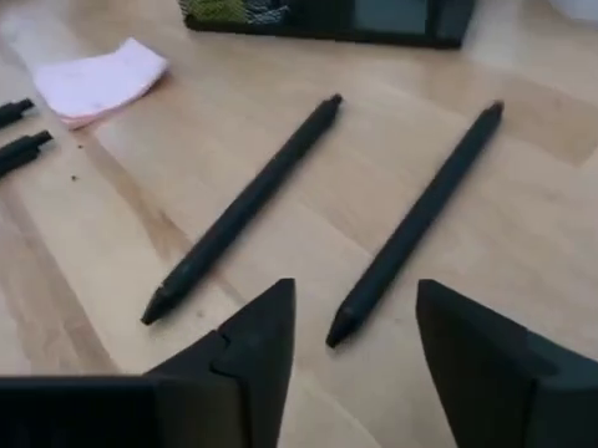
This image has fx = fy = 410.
[request] Distance of the spot at 148,157 from the lens? Roughly is fine. Tell me briefly.
[reply] From the viewpoint of this photo, the spot at 148,157 is 228 millimetres away.
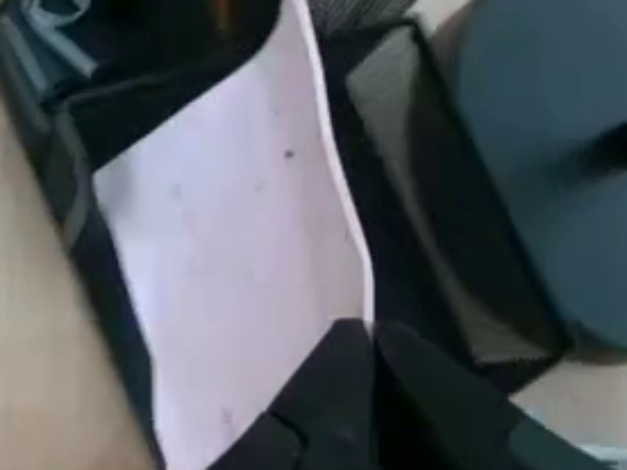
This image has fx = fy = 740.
[request] Distance of the spot at 255,434 from the lens? Roughly is fine. Tell me briefly.
[reply] From the viewpoint of this photo, the spot at 255,434 is 69 millimetres away.
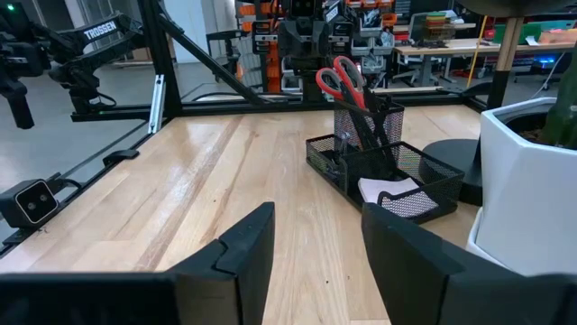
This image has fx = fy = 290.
[request] Distance of the spot at 160,46 from the lens? Roughly is fine. Tell me briefly.
[reply] From the viewpoint of this photo, the spot at 160,46 is 670 millimetres away.
